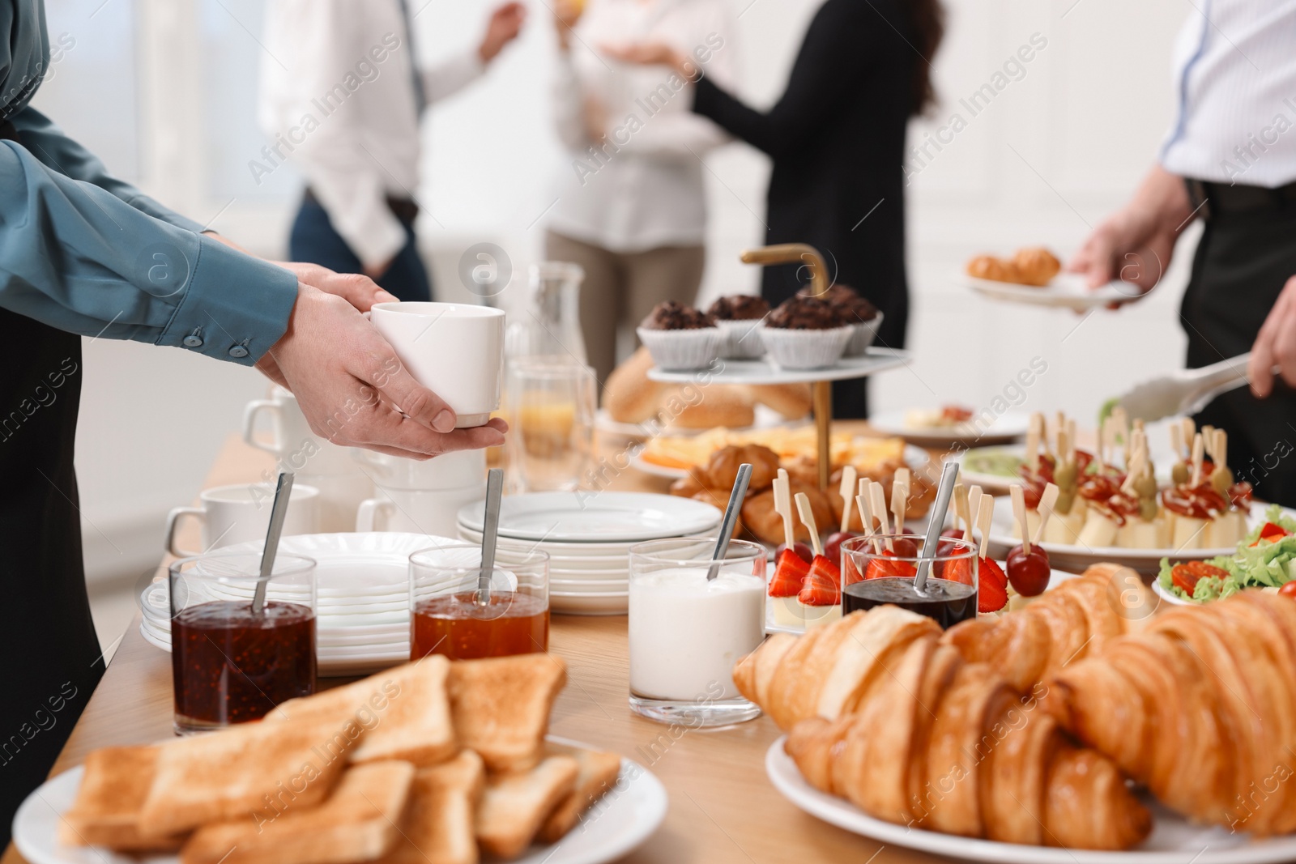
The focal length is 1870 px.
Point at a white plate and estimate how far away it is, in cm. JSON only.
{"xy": [334, 578], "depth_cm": 101.0}
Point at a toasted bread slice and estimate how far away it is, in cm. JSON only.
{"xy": [246, 772], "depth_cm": 72.8}
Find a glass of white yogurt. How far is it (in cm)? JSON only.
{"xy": [693, 628], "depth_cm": 89.3}
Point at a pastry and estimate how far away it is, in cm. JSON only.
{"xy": [932, 738], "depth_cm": 73.9}
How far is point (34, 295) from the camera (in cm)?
91.9
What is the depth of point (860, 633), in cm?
79.5
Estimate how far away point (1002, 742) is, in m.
0.733
